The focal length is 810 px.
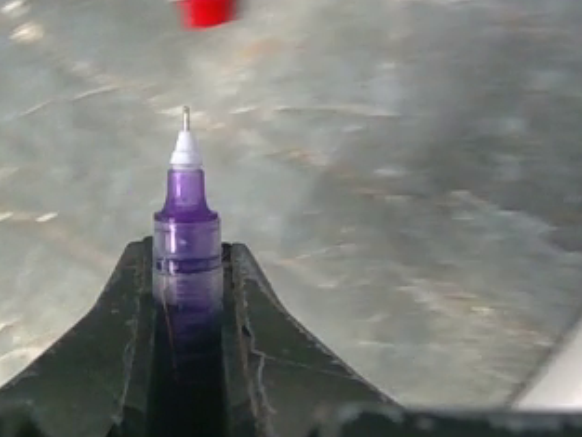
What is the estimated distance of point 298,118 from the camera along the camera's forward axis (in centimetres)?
17.9

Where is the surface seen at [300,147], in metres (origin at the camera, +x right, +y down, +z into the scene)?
(0.002, -0.016, 0.181)

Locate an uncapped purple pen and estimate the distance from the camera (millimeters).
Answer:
(185, 207), 119 millimeters

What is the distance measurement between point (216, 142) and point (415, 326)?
61mm

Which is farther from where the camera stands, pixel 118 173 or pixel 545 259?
pixel 118 173

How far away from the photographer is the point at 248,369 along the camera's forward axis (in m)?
0.09

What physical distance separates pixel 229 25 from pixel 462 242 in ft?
0.23

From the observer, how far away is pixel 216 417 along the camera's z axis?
10.5 centimetres

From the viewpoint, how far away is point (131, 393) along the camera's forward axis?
79mm

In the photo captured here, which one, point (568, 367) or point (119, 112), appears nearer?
point (568, 367)

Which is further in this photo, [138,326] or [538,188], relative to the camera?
[538,188]

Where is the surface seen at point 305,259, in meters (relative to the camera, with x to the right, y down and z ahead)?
(0.003, 0.009, 0.189)

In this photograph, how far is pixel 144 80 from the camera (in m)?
0.19

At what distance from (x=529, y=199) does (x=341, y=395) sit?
97 mm

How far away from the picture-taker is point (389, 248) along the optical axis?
0.595 ft

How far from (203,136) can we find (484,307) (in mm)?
73

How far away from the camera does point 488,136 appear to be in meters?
0.17

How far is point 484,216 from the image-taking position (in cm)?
17.2
